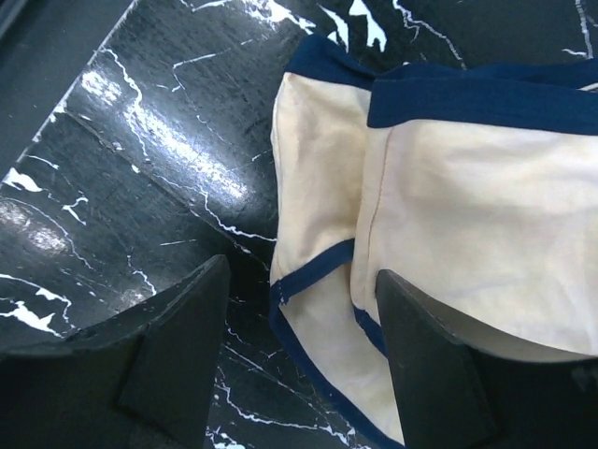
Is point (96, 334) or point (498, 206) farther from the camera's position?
point (498, 206)

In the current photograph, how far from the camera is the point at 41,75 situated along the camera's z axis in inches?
5.53

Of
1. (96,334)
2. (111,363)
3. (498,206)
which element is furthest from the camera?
(498,206)

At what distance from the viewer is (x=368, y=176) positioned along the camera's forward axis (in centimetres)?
13.1

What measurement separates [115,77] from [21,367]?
0.129 meters

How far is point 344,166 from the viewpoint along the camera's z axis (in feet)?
0.461

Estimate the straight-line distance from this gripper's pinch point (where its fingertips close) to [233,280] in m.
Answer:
0.029

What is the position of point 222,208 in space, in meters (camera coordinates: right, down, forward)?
(-0.033, -0.008, 0.152)

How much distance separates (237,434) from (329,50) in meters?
0.170

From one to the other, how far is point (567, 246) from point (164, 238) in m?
0.161

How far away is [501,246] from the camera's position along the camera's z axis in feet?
0.472

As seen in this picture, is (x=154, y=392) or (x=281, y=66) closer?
(x=154, y=392)

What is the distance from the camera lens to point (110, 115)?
142mm

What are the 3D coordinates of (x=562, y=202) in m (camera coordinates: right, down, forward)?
(0.099, -0.010, 0.137)

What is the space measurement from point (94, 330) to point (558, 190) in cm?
15.8

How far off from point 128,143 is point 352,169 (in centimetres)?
8.9

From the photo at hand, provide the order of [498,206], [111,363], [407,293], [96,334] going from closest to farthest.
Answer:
[111,363] < [96,334] < [407,293] < [498,206]

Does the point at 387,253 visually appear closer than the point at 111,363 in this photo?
No

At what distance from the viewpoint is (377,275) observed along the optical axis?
5.75 inches

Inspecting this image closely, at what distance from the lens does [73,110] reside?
0.463 ft

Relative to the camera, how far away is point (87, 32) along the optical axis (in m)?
0.139

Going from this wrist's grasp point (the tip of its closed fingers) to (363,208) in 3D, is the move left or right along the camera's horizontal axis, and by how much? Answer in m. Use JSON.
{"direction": "right", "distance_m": 0.024}

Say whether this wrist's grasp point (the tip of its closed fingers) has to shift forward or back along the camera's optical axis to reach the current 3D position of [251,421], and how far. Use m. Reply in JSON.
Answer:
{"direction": "forward", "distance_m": 0.019}

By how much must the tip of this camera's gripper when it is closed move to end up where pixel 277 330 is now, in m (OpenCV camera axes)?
(-0.009, 0.025, 0.010)

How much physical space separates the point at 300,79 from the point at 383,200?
2.12 inches

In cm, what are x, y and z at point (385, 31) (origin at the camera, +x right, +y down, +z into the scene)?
(3.3, -7.9, 14.6)

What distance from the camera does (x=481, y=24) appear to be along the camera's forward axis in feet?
0.489
